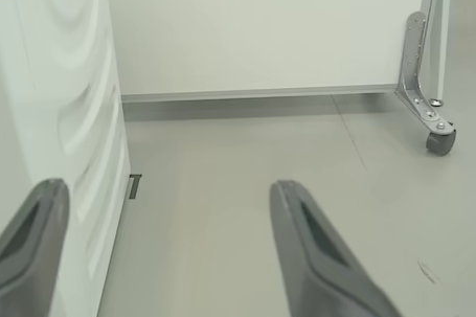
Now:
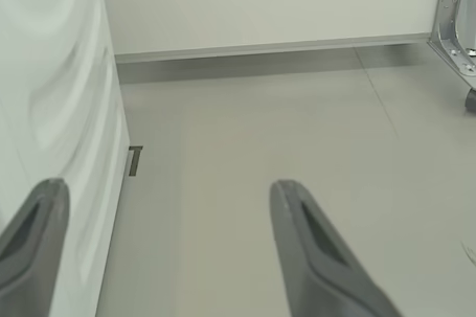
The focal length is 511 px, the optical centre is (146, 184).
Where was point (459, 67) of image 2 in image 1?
[421, 113]
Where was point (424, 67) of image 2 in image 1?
[393, 114]
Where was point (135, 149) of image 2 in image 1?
[135, 176]
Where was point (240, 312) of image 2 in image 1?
[225, 311]
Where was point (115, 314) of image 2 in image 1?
[116, 311]
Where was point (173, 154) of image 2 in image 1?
[170, 181]
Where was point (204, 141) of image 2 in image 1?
[198, 171]
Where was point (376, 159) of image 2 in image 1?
[348, 189]
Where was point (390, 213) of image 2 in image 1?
[358, 234]
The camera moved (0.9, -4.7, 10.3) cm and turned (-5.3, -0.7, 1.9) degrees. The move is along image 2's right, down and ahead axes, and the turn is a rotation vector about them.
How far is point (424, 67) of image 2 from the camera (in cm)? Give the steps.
Match in image 1: (393, 114)
Lens distortion: small
Corrected for the turn = (393, 114) rotated by (5.3, 0.7, -1.9) degrees = (402, 56)
Parallax in x = 402 − 424 = -22 px
Pixels from centre = 402 − 146 = 256 px
Depth = (focal length × move right − pixels from centre × move ahead) / parallax = (511 × 0.9 − 256 × 10.3) / (-22) = (459.9 − 2636.8) / (-22) = -2176.9 / (-22) = 99.0 cm
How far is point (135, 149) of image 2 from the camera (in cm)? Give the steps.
Match in image 1: (135, 176)
Lens distortion: small
Corrected for the turn = (135, 176) rotated by (5.3, 0.7, -1.9) degrees = (140, 129)
Parallax in y = 129 − 149 = -20 px
Pixels from centre = 129 − 184 = -55 px
Depth = (focal length × move down − pixels from centre × move ahead) / parallax = (511 × (-4.7) − (-55) × 10.3) / (-20) = (-2401.7 − (-566.5)) / (-20) = -1835.2 / (-20) = 91.8 cm
